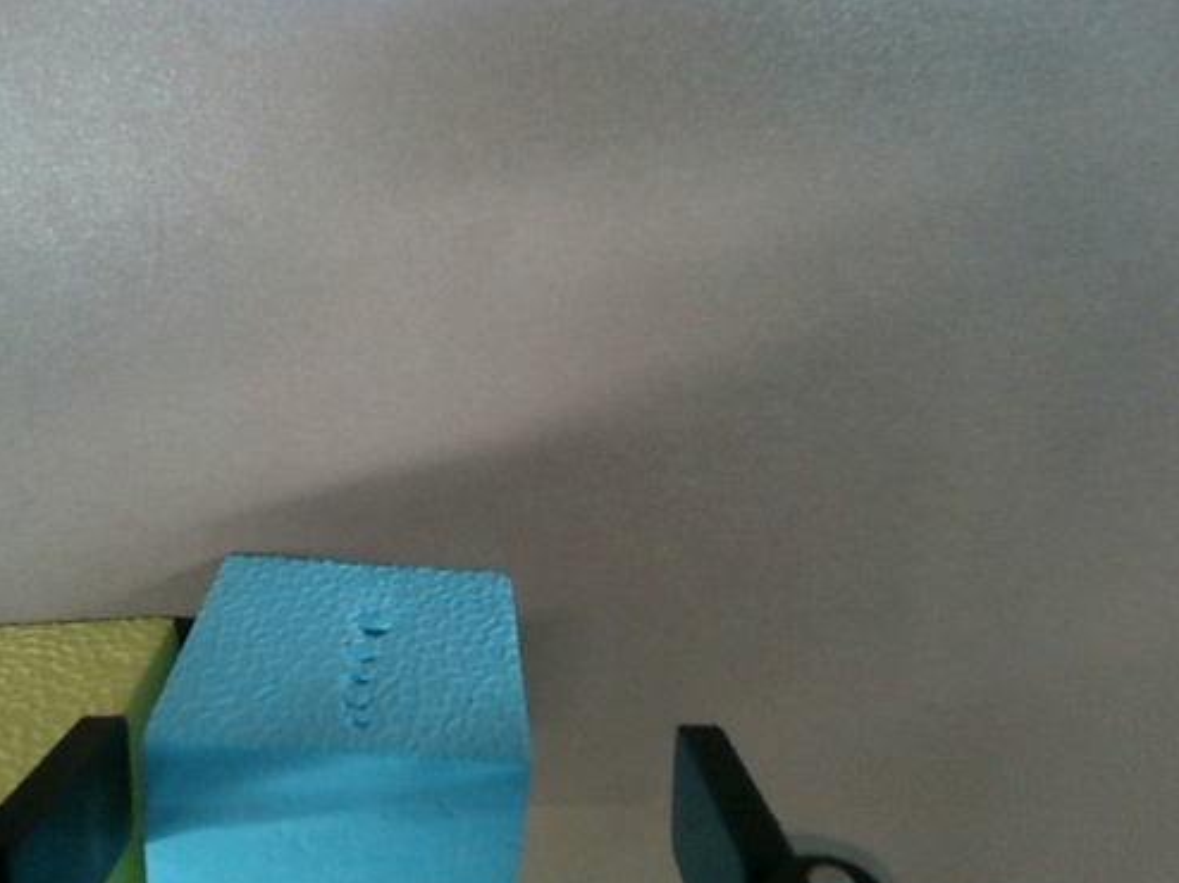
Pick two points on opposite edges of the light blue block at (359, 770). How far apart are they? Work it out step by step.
True size ≈ 5.8 cm
Edge pixels: (146, 770), (528, 770)
Size in pixels = 528 − 146 = 382 px
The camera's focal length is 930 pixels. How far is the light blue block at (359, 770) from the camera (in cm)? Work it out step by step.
Distance from the camera = focal length × true size / size in pixels = 930 × 5.8 / 382 = 14.1 cm
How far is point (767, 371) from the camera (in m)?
0.179
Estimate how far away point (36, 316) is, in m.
0.176
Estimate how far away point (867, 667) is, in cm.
20.1
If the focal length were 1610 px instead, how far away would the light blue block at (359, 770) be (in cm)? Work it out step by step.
Distance from the camera = focal length × true size / size in pixels = 1610 × 5.8 / 382 = 24.4 cm
